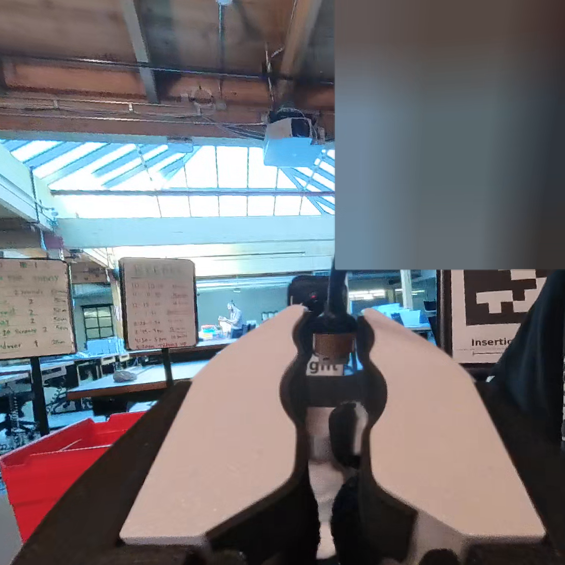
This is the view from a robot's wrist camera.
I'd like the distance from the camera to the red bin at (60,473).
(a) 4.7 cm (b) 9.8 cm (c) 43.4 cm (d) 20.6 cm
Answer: c
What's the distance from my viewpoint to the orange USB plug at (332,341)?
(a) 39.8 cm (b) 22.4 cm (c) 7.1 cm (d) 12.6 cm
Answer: d
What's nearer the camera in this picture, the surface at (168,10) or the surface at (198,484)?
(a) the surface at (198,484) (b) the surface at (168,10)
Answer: a
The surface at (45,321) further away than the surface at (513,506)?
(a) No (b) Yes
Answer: b
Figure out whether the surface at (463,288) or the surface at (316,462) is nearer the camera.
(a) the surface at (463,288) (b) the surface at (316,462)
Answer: b
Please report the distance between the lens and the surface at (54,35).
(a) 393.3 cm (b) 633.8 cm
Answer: a
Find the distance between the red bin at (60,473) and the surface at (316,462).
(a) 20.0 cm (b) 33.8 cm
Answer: b
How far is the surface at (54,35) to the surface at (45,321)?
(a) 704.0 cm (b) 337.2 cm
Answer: b
